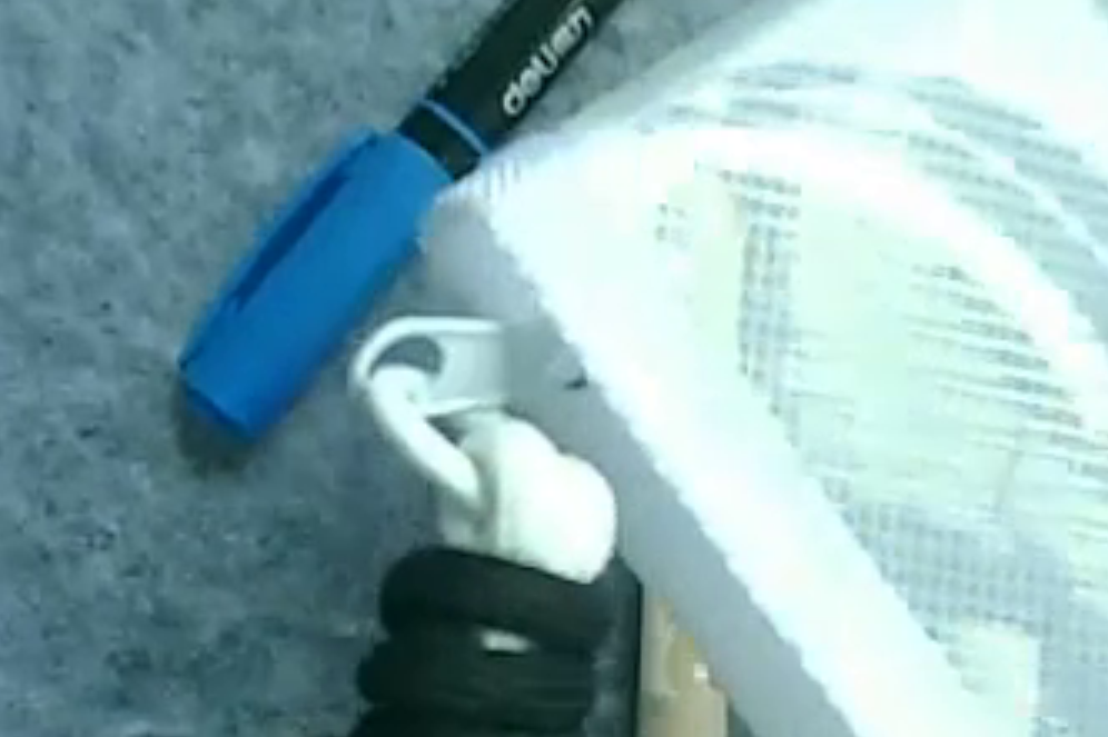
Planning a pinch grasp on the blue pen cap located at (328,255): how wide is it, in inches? 0.6 inches
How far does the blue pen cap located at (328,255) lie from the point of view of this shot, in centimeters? 17.7 centimeters
